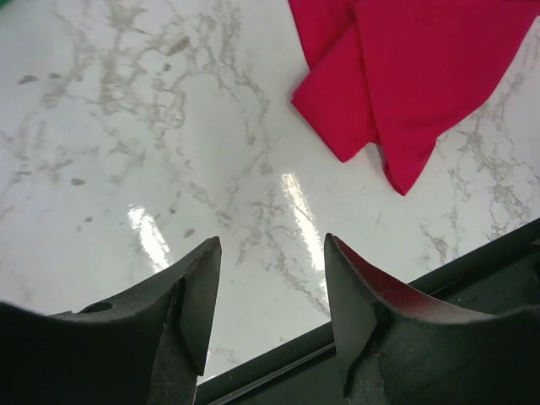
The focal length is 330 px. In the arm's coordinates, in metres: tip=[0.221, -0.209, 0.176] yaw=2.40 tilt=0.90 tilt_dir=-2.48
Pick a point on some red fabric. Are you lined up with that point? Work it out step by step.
Red fabric: pixel (402, 69)
Spot straight below the gripper: (236, 224)
Gap right in the picture ≈ 0.152 m
Gap up in the picture ≈ 0.146 m
Picture right, in the arm's axes = (cos(yaw), sin(yaw)) = (cos(2.40), sin(2.40)) = (-0.737, 0.675)
Picture up, in the arm's axes = (-sin(yaw), cos(yaw)) = (-0.675, -0.737)
Move = gap right × picture right + gap up × picture up = 0.152 × (-0.737, 0.675) + 0.146 × (-0.675, -0.737) = (-0.211, -0.005) m
New position = tip + move = (0.221, -0.209) + (-0.211, -0.005) = (0.010, -0.214) m
Length of the move = √((-0.211)² + (-0.005)²) = 0.211 m
Lined up (within 0.02 m)? 0.211 ≥ 0.02, so no
